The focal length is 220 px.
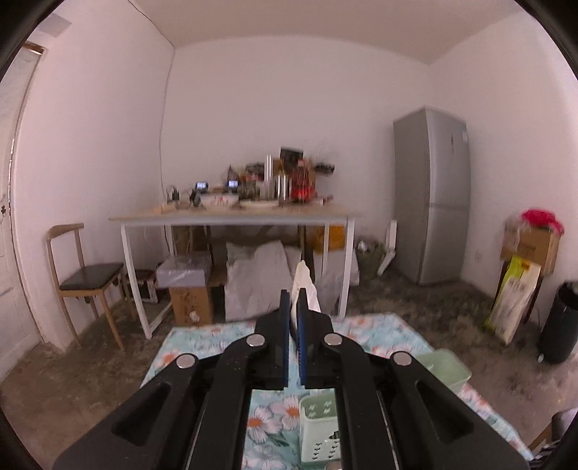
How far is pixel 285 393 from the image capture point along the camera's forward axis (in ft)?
0.94

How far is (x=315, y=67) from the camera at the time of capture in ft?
5.90

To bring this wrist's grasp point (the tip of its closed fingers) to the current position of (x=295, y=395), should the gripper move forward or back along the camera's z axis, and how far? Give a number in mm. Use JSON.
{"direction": "forward", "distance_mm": 153}

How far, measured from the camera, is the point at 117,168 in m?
1.33

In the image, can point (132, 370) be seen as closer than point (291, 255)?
Yes

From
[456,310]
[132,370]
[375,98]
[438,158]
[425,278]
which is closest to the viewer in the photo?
[132,370]

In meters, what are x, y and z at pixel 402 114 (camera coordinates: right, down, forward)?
(1.256, -1.428, 1.908)

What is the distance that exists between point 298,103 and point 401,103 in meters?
1.17

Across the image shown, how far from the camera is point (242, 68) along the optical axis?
1.77m

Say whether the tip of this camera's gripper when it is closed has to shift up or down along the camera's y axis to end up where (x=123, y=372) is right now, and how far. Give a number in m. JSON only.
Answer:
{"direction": "down", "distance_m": 0.596}

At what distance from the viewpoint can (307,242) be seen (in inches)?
69.40

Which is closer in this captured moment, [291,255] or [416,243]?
[291,255]

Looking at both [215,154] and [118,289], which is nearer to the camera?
[118,289]

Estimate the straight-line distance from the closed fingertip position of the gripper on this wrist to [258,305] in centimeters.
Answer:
133.8

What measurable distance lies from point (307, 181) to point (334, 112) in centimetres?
113.8

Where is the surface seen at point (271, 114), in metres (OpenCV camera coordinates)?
(-0.167, -1.252, 1.892)

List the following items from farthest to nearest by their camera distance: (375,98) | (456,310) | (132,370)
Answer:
1. (375,98)
2. (456,310)
3. (132,370)

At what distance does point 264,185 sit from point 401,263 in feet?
4.95

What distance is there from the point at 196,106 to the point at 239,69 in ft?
1.97

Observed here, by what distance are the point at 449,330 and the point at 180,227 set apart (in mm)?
2023

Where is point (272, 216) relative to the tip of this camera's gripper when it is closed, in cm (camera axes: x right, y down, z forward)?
(-6.5, -14.5, 75.8)

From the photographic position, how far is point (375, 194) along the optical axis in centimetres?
207.8

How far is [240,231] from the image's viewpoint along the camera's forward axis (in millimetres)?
1884

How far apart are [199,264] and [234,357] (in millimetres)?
1205

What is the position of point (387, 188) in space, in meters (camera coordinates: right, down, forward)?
(1.009, -0.569, 2.075)

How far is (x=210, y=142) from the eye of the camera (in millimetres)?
1931

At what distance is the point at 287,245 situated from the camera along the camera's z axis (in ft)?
5.21
